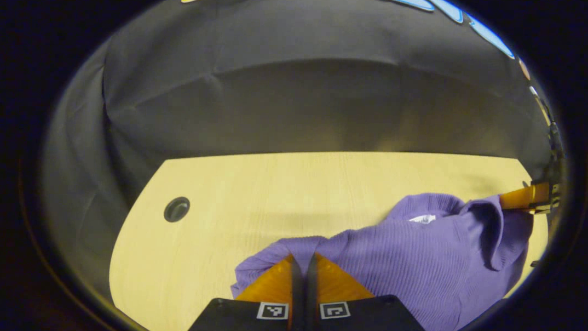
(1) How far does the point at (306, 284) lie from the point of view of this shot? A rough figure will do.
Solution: 9 cm
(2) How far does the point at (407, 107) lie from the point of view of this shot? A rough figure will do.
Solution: 24 cm
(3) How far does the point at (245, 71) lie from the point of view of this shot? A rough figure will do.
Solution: 25 cm
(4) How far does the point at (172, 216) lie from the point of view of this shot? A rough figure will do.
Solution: 22 cm
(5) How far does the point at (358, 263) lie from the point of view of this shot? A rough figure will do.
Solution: 12 cm
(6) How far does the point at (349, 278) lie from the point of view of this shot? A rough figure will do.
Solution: 9 cm
